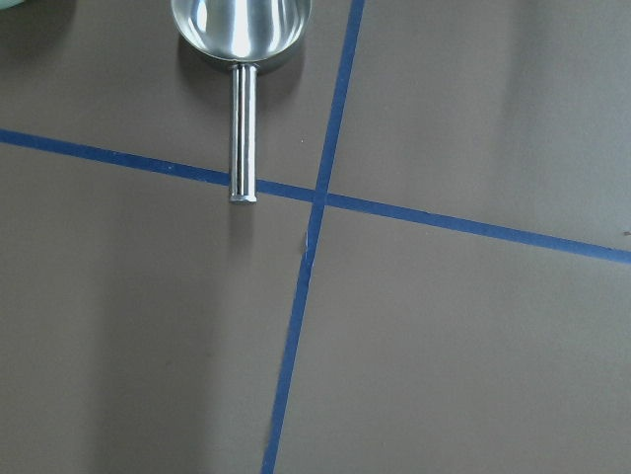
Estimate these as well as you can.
[request] What's the camera's distance to the spot at [45, 167]? Roughly is fine. Tell me briefly.
[reply] Maybe 344 mm.
[request] What's the camera's distance to the spot at [405, 41]? Roughly is fine. Tell me briefly.
[reply] Maybe 363 mm.
[request] What's the camera's distance to the spot at [431, 65]? Roughly is fine. Tell me briefly.
[reply] Maybe 365 mm.
[request] What's the camera's distance to the spot at [94, 215]? Roughly is fine. Tell me briefly.
[reply] Maybe 347 mm.
[request] What's the camera's distance to the spot at [364, 270]? Roughly is fine. Tell me briefly.
[reply] Maybe 363 mm.
[request] What's the camera's distance to the spot at [120, 143]? Roughly is fine. Tell me briefly.
[reply] Maybe 348 mm.
